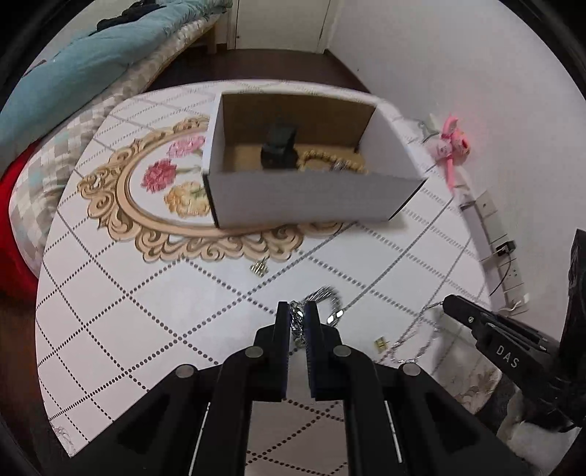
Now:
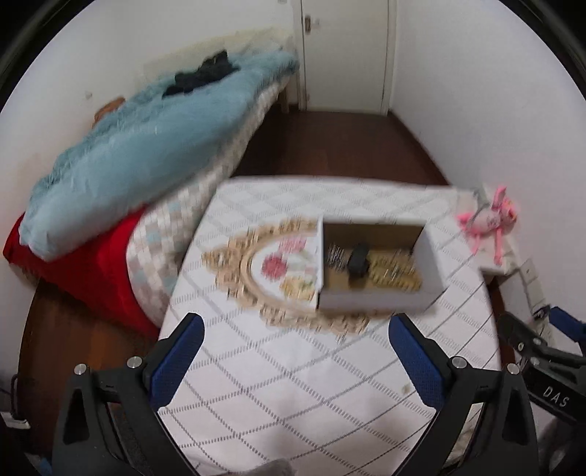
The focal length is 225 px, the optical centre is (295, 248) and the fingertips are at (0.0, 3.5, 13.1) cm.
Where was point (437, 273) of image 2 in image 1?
[406, 156]
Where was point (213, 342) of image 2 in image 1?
[81, 298]
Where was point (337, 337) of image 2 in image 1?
[254, 265]
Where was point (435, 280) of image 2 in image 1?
[404, 166]
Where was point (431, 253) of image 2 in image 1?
[391, 137]
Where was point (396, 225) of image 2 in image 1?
[333, 100]
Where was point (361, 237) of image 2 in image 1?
[282, 117]
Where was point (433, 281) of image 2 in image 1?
[401, 167]
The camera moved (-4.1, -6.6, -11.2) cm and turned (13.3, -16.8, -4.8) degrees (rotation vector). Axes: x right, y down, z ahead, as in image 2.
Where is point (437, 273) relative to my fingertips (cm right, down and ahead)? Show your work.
In image 1: (406, 156)
Lens distortion: too large to triangulate
Estimated depth ~ 26.4 cm
Right of the camera ~ 19.7 cm
Down from the camera ~ 3.4 cm
From the fingertips = (right, down, depth) - fingertips = (19.7, 3.4, 26.4) - (0.0, 3.5, 13.1) = (19.7, -0.1, 13.3) cm
Between the fingers? no
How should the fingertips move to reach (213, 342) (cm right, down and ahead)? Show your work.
In image 1: (81, 298)
Lens distortion: too large to triangulate
Estimated depth ~ 28.5 cm
Right of the camera ~ -11.6 cm
Down from the camera ~ 13.3 cm
From the fingertips = (right, down, depth) - fingertips = (-11.6, 13.3, 28.5) - (0.0, 3.5, 13.1) = (-11.6, 9.8, 15.4) cm
Between the fingers? no
